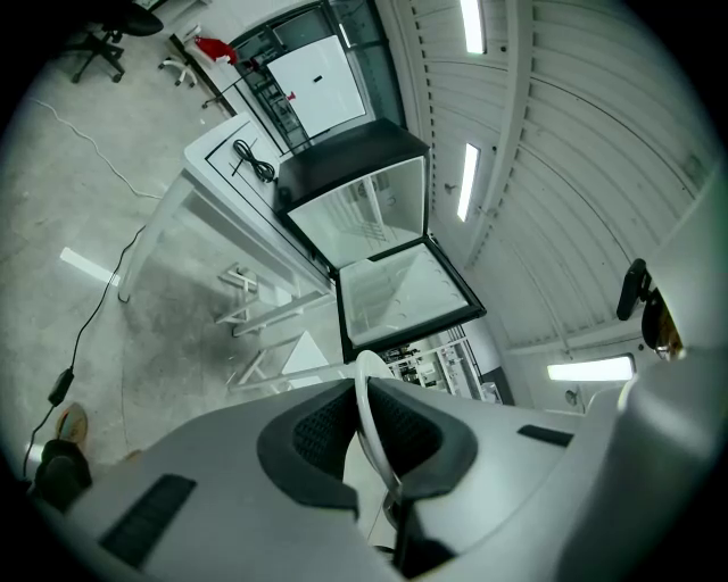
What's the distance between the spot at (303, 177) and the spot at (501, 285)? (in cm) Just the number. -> 342.2
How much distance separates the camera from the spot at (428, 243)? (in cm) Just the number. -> 69.8
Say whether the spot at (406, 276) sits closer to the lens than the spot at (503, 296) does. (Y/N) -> Y
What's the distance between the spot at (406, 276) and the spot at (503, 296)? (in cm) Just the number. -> 310.0
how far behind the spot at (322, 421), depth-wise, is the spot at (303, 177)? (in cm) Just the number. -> 38.4
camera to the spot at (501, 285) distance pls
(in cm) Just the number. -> 262.3
